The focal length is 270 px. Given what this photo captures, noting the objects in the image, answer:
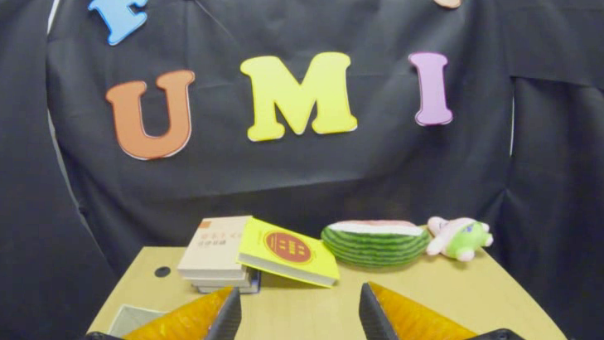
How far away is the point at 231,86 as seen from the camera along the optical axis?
0.76 meters

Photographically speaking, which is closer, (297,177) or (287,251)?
(287,251)

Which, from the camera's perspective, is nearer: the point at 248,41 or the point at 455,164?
the point at 248,41

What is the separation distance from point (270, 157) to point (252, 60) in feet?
1.16

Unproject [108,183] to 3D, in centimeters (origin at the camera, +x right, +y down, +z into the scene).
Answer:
(-70.9, 4.8, 78.7)

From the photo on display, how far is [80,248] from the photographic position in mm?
749

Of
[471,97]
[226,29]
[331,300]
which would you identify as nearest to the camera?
[331,300]

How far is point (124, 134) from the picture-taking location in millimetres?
760

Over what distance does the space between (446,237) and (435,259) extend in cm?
8.5

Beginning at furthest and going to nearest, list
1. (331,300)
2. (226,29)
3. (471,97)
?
1. (471,97)
2. (226,29)
3. (331,300)

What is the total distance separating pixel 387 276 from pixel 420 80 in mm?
707

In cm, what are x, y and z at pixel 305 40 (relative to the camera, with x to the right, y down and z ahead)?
(1.1, -45.8, 72.9)

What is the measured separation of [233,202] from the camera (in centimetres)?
86.7

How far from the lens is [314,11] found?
694 mm

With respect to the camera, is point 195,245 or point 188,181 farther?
point 188,181

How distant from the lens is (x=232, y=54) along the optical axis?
726mm

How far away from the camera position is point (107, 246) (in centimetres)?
87.5

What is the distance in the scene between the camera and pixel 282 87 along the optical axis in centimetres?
77.3

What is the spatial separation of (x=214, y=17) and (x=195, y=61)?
0.585 feet

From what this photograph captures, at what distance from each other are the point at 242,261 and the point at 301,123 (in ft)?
1.60

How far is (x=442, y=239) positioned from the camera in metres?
0.66

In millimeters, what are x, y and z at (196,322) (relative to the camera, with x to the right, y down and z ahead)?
(-49, 81, 98)

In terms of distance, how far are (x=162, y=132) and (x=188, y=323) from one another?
819mm
